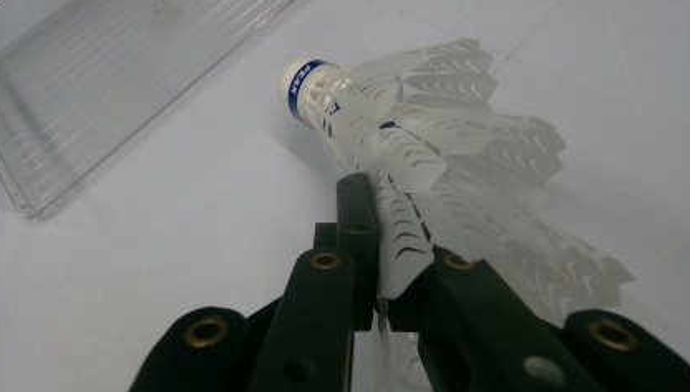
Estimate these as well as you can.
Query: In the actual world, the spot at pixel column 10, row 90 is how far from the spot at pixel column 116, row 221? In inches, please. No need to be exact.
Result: 6 in
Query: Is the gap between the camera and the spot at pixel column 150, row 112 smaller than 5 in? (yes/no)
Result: No
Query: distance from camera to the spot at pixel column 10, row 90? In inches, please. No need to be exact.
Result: 9 in
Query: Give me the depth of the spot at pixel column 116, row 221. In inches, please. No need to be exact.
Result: 6 in
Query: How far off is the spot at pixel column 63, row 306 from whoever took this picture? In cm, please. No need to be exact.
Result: 15 cm
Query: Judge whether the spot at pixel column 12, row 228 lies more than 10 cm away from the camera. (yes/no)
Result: Yes
